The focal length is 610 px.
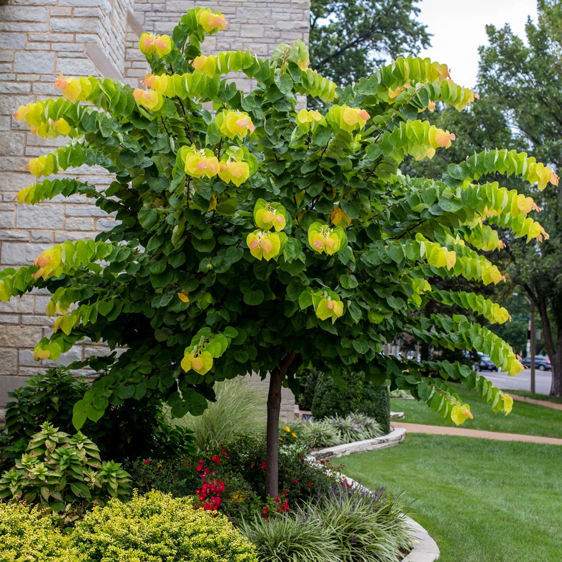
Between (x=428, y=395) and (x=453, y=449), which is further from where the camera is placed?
(x=453, y=449)

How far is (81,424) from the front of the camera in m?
3.50

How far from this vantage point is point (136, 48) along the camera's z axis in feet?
26.5

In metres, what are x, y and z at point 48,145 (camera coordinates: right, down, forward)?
(-2.30, -1.33, 6.01)

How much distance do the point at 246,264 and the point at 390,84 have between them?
1273 millimetres

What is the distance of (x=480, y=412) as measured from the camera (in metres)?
16.3

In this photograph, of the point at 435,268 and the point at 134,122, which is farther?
the point at 435,268

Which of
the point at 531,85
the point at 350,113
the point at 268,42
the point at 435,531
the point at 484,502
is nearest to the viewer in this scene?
the point at 350,113

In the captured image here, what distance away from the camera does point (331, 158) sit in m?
3.21

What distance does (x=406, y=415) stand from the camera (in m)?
15.8

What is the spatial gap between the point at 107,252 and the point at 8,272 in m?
0.81

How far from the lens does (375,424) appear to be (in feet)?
35.7

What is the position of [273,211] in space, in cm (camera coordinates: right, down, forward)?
(-3, -33, 290)

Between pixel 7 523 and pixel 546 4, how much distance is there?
74.3 feet

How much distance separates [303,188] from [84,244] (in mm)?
1218

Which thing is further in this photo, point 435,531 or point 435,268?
point 435,531

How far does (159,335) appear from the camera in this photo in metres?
3.70

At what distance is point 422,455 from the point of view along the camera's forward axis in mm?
9992

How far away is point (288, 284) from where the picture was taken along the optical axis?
3320 mm

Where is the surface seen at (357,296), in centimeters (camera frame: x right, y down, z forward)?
(43, 9, 347)

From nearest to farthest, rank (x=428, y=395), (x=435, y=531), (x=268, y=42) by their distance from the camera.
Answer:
(x=428, y=395)
(x=435, y=531)
(x=268, y=42)

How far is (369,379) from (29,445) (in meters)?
2.19

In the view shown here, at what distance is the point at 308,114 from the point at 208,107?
6.48 metres
